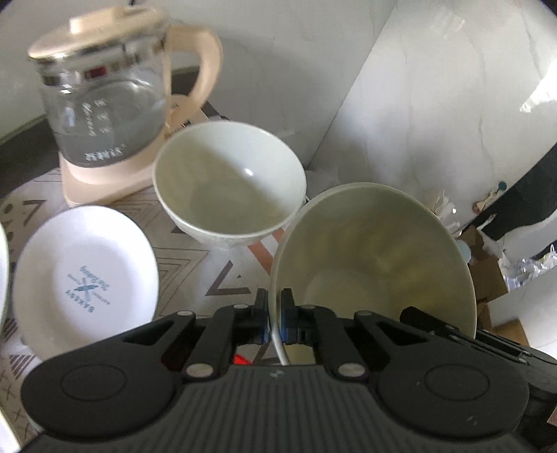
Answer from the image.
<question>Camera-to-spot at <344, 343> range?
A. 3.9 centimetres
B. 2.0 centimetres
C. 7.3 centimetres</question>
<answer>C</answer>
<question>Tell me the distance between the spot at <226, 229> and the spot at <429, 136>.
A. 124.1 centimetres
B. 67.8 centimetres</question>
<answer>B</answer>
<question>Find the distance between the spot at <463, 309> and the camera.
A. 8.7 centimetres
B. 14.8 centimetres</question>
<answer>B</answer>
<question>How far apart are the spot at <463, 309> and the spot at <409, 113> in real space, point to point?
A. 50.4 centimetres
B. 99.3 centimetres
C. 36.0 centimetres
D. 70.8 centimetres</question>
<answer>D</answer>
